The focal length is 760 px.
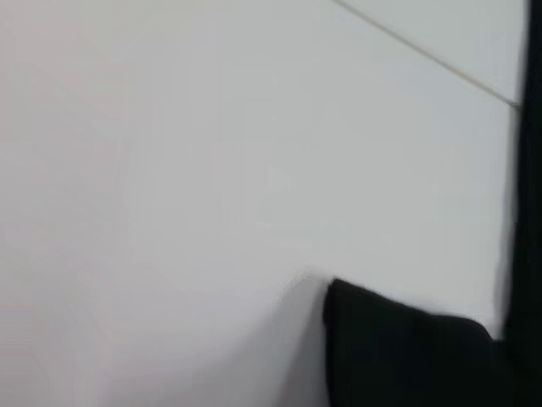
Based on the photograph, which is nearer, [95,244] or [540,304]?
[95,244]

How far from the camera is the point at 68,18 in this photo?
0.276 m

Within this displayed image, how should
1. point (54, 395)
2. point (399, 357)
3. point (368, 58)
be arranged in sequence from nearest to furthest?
1. point (54, 395)
2. point (399, 357)
3. point (368, 58)

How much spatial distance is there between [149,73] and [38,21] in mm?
42

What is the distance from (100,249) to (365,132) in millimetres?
133

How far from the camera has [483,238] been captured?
0.326 metres

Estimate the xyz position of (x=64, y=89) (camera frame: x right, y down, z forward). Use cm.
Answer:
(-7.0, -3.8, 25.9)

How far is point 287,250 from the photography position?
0.272 metres

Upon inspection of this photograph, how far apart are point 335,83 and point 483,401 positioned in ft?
0.465

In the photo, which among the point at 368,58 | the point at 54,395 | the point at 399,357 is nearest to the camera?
the point at 54,395

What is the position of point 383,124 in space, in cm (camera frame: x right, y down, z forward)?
(4.8, -3.4, 33.0)

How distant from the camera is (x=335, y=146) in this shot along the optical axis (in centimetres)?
30.9

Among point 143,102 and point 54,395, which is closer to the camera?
point 54,395

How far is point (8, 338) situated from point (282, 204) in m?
0.111

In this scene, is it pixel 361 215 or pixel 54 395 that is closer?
pixel 54 395

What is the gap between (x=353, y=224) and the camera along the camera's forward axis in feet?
0.961

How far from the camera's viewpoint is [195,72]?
292 mm

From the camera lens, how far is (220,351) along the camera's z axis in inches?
9.43

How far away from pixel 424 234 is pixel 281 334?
0.087 metres

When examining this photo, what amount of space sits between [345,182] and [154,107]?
81 mm

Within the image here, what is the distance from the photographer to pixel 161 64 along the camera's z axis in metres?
0.286

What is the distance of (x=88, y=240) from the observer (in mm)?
236

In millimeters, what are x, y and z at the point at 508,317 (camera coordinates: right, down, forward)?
(96, 46, 310)
